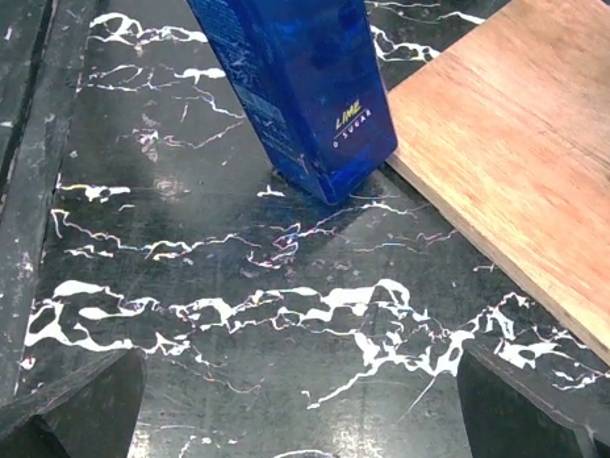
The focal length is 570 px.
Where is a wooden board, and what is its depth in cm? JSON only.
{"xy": [555, 116], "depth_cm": 37.7}
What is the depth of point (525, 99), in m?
0.381
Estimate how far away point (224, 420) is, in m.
0.303
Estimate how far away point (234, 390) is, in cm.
31.0
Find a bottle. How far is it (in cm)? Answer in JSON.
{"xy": [280, 16], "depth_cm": 24.1}
